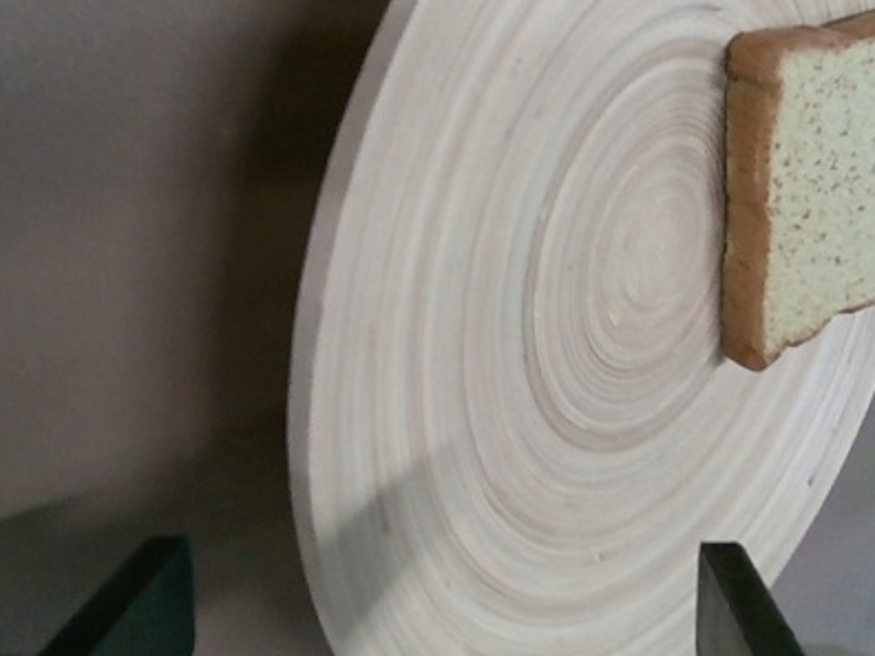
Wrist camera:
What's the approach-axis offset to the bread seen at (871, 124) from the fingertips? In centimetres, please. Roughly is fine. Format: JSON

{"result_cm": 13}

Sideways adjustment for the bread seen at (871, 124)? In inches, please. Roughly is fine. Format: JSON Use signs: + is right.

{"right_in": 5}

